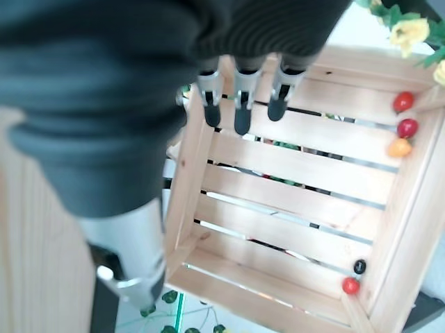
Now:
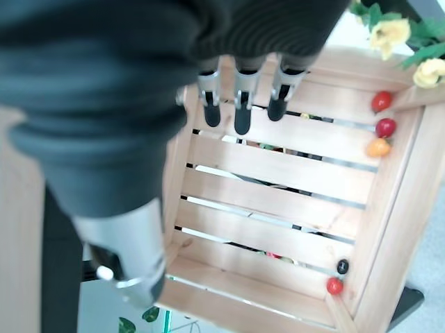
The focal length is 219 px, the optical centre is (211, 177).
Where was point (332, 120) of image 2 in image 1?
[354, 120]
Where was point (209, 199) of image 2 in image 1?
[228, 194]
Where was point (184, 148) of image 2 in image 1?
[206, 145]
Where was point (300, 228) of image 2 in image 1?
[318, 227]
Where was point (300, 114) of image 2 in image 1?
[320, 114]
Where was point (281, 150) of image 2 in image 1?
[299, 149]
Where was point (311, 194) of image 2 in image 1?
[330, 193]
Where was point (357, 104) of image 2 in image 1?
[379, 104]
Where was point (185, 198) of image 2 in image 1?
[204, 192]
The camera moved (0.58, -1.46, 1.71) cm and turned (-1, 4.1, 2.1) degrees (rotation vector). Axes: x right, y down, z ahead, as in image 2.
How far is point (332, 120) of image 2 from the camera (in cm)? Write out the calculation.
Same point in image 1: (354, 120)
Lens distortion: small
Corrected for the turn = (354, 120) rotated by (1, -4.1, -2.1) degrees = (331, 114)
Shift in y = 114 - 120 = -6 px, too small to triangulate
Depth by eye ≈ 33.3 cm
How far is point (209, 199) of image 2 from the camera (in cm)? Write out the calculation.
Same point in image 1: (228, 194)
Lens distortion: small
Corrected for the turn = (228, 194) rotated by (1, -4.1, -2.1) degrees = (213, 190)
Shift in y = 190 - 199 = -9 px, too small to triangulate
Depth by eye ≈ 39.5 cm
